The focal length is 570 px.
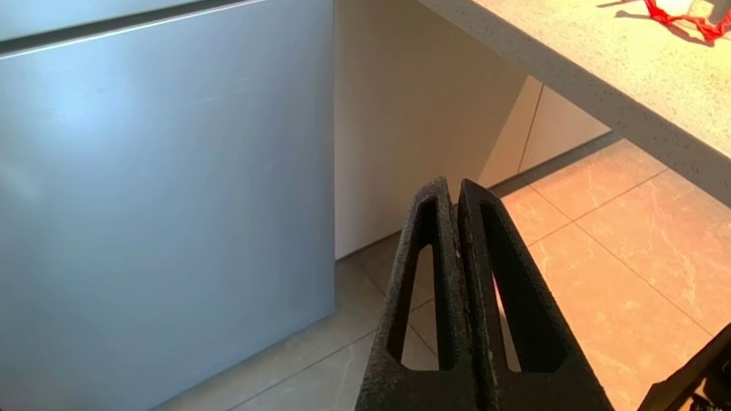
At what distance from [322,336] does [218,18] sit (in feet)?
2.529

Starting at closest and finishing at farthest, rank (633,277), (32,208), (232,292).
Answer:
(32,208) → (232,292) → (633,277)

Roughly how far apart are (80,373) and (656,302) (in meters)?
1.268

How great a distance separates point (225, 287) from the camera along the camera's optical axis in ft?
3.389

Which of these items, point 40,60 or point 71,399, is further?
point 71,399

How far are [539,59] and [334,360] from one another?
2.831 feet

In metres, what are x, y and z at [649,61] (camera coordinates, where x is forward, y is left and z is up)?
(0.558, -0.287, 0.146)

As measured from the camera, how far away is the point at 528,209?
5.261 ft

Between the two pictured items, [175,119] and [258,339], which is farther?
[258,339]

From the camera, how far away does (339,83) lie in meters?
0.997

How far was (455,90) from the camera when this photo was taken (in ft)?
3.906

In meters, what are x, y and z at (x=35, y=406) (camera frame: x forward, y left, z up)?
(0.946, 0.528, -0.323)

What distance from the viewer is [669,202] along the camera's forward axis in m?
1.642

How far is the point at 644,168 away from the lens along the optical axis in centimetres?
174.9

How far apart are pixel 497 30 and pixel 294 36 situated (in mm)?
306

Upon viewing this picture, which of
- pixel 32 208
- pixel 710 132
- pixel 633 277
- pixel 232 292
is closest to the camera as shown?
pixel 710 132

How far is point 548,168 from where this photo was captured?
67.92 inches

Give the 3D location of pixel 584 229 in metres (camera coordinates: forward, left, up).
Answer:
(1.553, -0.612, -0.066)

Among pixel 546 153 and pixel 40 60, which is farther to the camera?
pixel 546 153

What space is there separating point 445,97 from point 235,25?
1.810 feet

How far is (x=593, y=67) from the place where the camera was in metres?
0.546

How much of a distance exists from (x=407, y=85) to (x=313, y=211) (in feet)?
0.984

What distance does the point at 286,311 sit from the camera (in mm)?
1185
